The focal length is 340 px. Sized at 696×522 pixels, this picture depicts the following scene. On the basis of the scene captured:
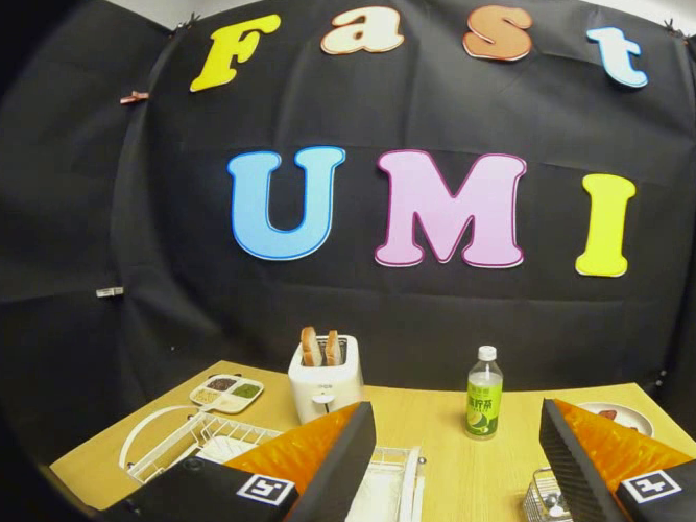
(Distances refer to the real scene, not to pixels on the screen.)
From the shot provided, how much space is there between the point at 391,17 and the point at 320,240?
0.733 m

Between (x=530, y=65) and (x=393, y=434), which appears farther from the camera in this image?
(x=530, y=65)

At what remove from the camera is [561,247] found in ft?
2.276

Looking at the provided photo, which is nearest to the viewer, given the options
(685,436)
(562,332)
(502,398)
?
(685,436)

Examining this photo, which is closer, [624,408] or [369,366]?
[624,408]

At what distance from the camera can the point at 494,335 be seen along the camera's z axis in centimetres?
74.3

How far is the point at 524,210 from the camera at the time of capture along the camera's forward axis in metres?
0.706

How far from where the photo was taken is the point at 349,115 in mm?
772

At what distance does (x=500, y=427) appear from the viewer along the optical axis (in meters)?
0.519

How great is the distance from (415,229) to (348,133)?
12.42 inches

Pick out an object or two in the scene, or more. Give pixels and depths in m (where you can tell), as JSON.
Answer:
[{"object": "white wire dish rack", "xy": [400, 503]}, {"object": "white toaster", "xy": [325, 380], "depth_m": 0.515}, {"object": "small metal wire basket", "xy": [543, 503]}, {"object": "green-labelled bottle", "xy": [484, 394], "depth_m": 0.469}, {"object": "divided snack tray", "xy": [226, 394], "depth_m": 0.682}]

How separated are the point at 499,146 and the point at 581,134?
0.230 m

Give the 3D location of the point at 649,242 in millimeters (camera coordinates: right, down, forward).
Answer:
(770, -63, 633)

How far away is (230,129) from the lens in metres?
0.852

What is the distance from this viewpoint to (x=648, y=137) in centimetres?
59.4

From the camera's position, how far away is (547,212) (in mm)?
694

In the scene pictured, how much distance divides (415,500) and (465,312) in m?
0.510

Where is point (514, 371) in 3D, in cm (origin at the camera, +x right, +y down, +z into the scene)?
(40.0, 32.3, 73.8)
